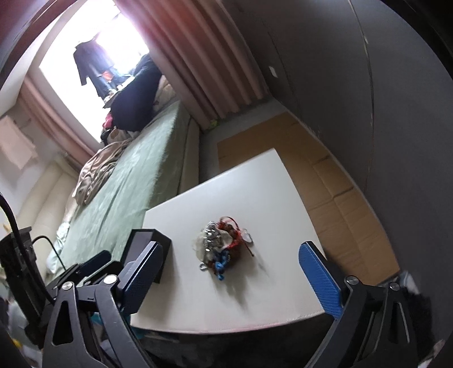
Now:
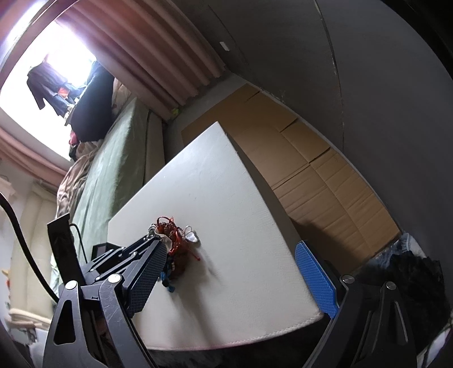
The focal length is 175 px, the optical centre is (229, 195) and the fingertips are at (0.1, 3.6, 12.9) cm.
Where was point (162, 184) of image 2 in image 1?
[219, 189]
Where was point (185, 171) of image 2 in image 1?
[243, 183]
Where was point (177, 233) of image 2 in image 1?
[238, 232]
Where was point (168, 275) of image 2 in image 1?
[224, 265]
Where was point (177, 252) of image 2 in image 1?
[235, 247]
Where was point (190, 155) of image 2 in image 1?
[249, 170]
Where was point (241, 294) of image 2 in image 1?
[285, 284]
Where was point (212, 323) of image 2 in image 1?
[254, 308]
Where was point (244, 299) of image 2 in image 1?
[286, 288]
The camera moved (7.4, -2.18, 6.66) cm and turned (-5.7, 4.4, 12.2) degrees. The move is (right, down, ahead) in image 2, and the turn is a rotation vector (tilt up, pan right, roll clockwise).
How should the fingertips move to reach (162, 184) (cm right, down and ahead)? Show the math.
Match in image 1: (219, 189)
Lens distortion: too large to triangulate
Depth by eye ≈ 34.7 cm
Right of the camera ≈ -14.0 cm
Down from the camera ≈ -2.3 cm
Offset = (right, down, depth) - fingertips = (-14.0, -2.3, 34.7) - (0.1, 3.6, 12.9) = (-14.1, -5.9, 21.8) cm
Between the fingers? no
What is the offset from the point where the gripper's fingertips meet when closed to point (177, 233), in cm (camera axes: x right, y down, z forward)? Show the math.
Match in image 1: (238, 232)
Lens distortion: too large to triangulate
Depth by eye ≈ 23.5 cm
Right of the camera ≈ -7.4 cm
Down from the camera ≈ 5.5 cm
Offset = (right, down, depth) - fingertips = (-7.4, 5.5, 23.5) - (0.1, 3.6, 12.9) = (-7.5, 1.9, 10.6) cm
Between the fingers? no
